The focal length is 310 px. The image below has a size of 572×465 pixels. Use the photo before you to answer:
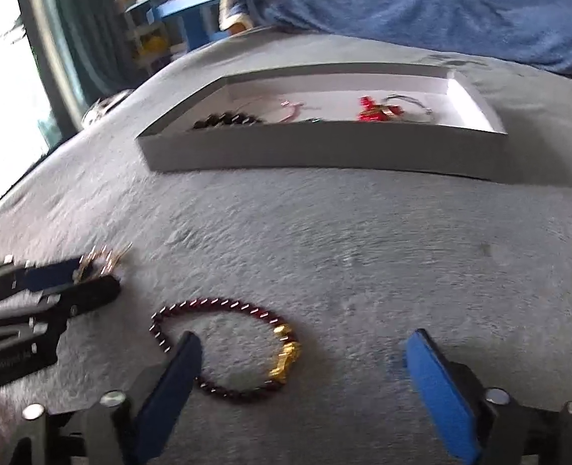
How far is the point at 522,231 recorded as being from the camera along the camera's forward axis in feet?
0.475

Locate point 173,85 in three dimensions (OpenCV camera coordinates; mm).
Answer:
(-220, -289, 528)

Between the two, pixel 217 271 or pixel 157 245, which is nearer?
pixel 217 271

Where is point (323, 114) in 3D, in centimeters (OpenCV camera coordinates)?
(3.7, -12.1, 29.9)

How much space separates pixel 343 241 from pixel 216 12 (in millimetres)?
2145

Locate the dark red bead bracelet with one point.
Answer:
[226, 349]

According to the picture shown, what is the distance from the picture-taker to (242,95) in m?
0.382

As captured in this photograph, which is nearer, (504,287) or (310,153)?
(504,287)

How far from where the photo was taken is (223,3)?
82.7 centimetres

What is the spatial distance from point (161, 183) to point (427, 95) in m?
0.297

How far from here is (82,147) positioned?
38.2 centimetres

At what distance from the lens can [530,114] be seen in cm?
27.5

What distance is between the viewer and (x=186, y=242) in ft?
0.608

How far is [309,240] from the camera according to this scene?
0.168 metres

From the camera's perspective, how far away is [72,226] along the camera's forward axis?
235 millimetres

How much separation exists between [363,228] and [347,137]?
2.65 inches

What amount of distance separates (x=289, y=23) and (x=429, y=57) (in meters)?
0.547

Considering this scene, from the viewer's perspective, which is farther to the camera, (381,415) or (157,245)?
(157,245)
